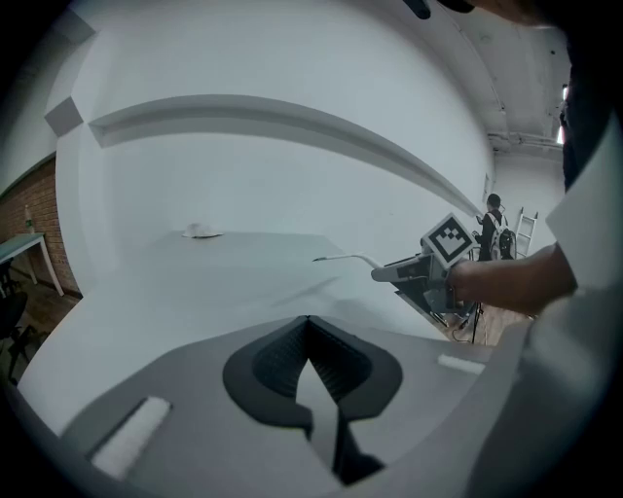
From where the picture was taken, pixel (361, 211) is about 107.2 centimetres away.
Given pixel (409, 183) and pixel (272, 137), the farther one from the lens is pixel (409, 183).
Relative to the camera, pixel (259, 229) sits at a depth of 88.6 centimetres.
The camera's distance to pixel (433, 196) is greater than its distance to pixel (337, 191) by 34.6 centimetres.
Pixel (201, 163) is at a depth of 63.9 centimetres.
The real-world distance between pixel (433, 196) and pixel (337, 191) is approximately 124.7 centimetres.
